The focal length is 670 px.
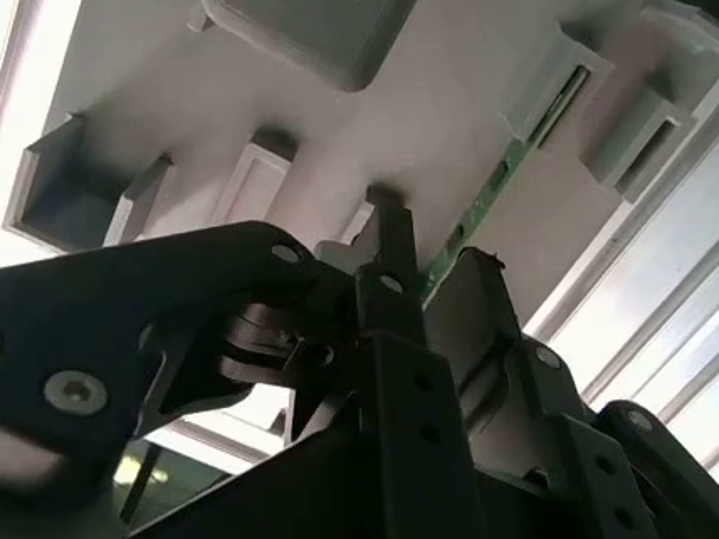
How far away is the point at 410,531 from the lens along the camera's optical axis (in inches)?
2.66

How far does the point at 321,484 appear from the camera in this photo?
78 millimetres

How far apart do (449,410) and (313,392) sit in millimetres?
32

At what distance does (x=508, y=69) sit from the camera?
0.237 metres

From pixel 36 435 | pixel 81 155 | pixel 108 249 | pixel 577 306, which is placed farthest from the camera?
pixel 577 306

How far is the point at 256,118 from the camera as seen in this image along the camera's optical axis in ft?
0.815

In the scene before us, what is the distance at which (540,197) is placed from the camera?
0.845 feet

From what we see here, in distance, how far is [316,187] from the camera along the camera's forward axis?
0.259 m

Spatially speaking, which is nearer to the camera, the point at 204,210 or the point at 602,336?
the point at 204,210

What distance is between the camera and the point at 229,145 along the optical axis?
253mm

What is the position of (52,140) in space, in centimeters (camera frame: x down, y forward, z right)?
(-4.4, 23.4, -10.5)

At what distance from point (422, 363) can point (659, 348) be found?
23.8 centimetres

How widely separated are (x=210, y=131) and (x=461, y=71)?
0.309 feet

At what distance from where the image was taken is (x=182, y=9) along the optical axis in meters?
0.231

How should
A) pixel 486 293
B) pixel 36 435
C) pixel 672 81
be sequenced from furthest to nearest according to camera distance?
1. pixel 672 81
2. pixel 486 293
3. pixel 36 435

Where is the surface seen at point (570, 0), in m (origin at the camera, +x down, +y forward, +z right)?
(-0.091, 0.225, 0.072)

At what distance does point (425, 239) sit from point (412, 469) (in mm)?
196

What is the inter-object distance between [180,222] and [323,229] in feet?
0.188

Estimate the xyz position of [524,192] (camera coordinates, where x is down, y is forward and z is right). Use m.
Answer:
(-0.030, 0.257, 0.064)

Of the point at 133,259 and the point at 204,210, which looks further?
the point at 204,210

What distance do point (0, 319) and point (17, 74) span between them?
211 mm

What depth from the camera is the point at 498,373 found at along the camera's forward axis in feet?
0.415

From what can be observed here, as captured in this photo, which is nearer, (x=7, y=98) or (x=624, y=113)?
(x=624, y=113)
